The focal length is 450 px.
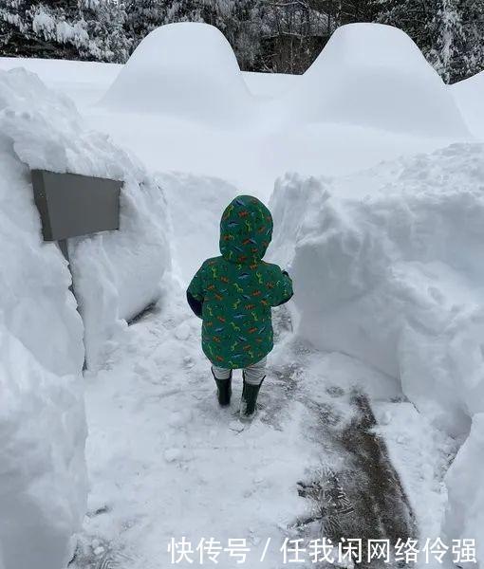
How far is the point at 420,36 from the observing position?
50.9ft

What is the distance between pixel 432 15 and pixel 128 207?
52.4ft

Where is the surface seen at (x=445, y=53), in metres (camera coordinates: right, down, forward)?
(6.55, -7.43, 14.52)

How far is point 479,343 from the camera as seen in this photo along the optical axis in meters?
2.42

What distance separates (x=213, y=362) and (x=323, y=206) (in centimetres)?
144

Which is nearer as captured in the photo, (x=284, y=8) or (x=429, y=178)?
(x=429, y=178)

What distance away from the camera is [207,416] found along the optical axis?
2.62m

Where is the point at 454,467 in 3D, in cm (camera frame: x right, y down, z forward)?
(91, 78, 194)

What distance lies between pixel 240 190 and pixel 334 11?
43.8 ft

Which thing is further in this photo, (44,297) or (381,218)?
(381,218)

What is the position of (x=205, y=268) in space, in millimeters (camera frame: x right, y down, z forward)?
(-190, -82, 2352)

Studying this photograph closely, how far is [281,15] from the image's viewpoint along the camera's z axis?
17.1 metres

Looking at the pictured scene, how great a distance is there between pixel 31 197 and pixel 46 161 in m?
0.19

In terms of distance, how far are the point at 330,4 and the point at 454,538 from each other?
714 inches

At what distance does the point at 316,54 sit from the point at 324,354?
1652cm

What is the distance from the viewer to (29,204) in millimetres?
2193

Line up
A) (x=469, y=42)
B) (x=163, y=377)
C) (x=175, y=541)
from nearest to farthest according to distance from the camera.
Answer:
(x=175, y=541) → (x=163, y=377) → (x=469, y=42)

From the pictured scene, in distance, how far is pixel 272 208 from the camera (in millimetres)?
4863

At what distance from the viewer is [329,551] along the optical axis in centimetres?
189

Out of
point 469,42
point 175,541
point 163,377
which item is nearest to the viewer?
point 175,541

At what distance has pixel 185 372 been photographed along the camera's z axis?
305 cm

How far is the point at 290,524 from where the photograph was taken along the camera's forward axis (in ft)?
6.53

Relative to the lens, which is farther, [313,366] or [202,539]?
[313,366]
